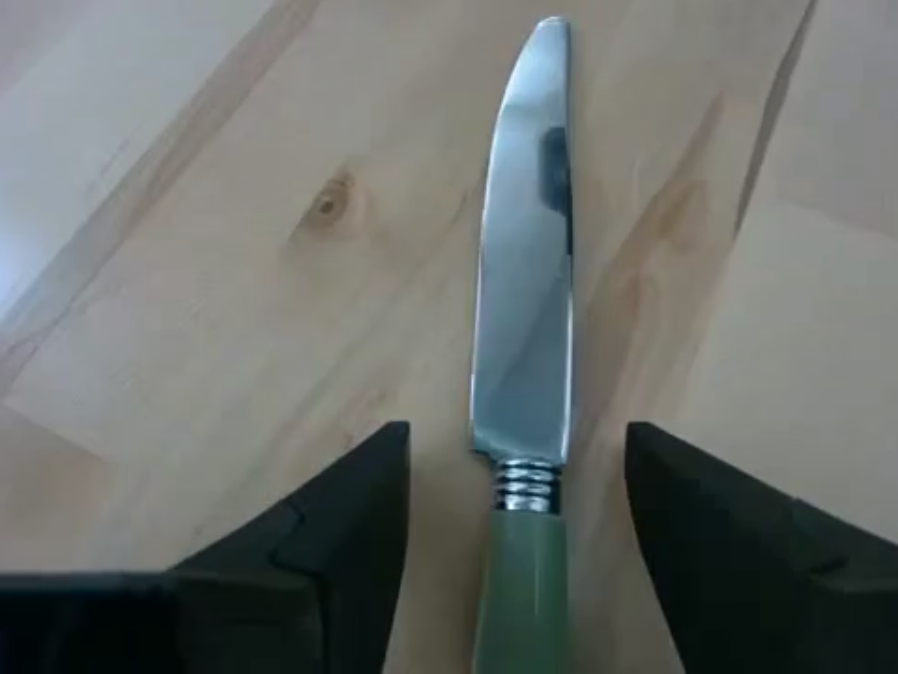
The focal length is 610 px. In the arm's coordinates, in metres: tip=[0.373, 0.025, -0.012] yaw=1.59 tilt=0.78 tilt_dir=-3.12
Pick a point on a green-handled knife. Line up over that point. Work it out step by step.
Green-handled knife: at (528, 298)
Going straight down, the gripper lands at: (521, 448)
Error right in the image ~ 0.003 m
Error up in the image ~ 0.029 m
Image right, in the arm's axes = (cos(yaw), sin(yaw)) = (cos(1.59), sin(1.59)) = (-0.019, 1.000)
Image up, in the arm's axes = (-sin(yaw), cos(yaw)) = (-1.000, -0.019)
Move = error right * image right + error up * image up = 0.003 * (-0.019, 1.000) + 0.029 * (-1.000, -0.019) = (-0.029, 0.002) m
Target = tip + move = (0.373, 0.025) + (-0.029, 0.002) = (0.344, 0.027) m
Length of the move = sqrt((-0.029)**2 + 0.002**2) = 0.029 m
Already lined up (within 0.02 m)? 0.029 >= 0.02, so no
